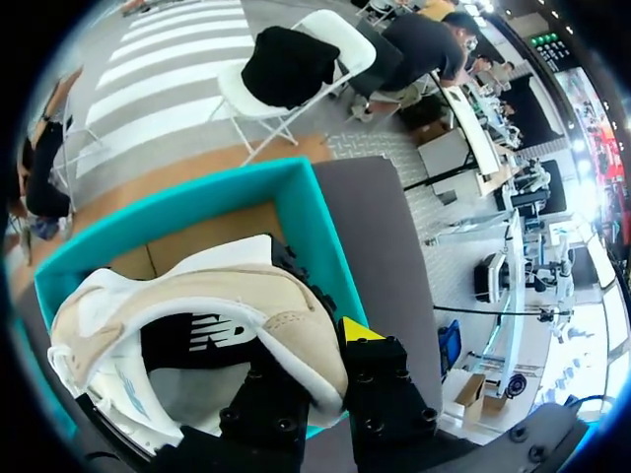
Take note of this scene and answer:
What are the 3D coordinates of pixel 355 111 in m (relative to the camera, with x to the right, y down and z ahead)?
(0.200, -1.001, 1.356)

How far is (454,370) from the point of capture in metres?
1.54

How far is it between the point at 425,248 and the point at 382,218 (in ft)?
4.85

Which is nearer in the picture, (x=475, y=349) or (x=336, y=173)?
(x=336, y=173)

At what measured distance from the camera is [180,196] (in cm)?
14.6

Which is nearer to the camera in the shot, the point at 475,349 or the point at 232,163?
the point at 232,163

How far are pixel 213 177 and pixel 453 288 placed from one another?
7.693ft

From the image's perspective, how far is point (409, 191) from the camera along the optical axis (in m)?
1.68

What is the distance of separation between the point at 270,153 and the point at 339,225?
0.96 m

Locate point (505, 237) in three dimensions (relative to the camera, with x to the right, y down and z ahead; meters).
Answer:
(1.229, -0.032, 1.065)

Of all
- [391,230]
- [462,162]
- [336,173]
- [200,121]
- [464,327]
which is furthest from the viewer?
[464,327]

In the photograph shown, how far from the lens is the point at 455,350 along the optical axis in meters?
1.61

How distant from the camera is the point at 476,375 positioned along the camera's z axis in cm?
134.7

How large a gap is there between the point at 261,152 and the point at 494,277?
2.77 metres

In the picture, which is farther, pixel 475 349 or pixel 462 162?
pixel 475 349

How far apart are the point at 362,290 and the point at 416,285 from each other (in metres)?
0.17

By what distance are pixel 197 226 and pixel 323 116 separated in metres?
1.41

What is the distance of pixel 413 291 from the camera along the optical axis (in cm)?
45.9

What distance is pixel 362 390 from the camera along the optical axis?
57 mm

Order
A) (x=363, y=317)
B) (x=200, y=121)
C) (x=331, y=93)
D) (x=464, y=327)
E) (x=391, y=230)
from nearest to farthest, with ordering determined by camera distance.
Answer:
(x=363, y=317)
(x=391, y=230)
(x=200, y=121)
(x=331, y=93)
(x=464, y=327)

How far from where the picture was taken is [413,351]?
0.45 meters

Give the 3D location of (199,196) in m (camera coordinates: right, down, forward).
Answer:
(-0.126, -0.045, 0.170)

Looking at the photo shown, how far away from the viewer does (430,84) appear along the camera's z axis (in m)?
1.84
